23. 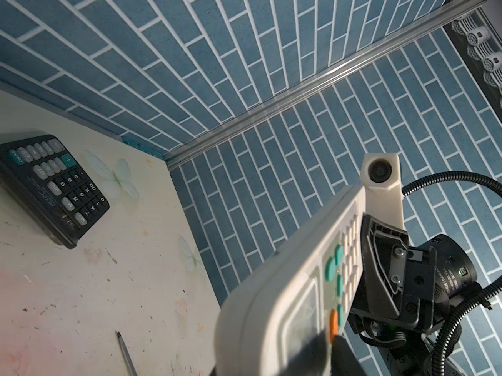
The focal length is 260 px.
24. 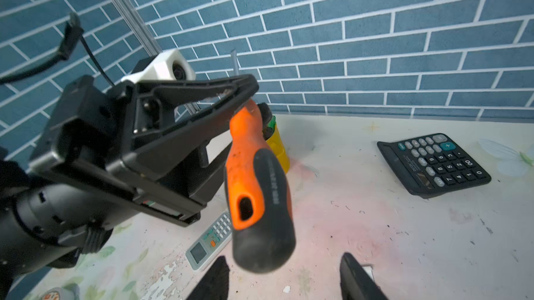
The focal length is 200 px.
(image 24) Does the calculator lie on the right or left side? Right
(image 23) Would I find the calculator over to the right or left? Left
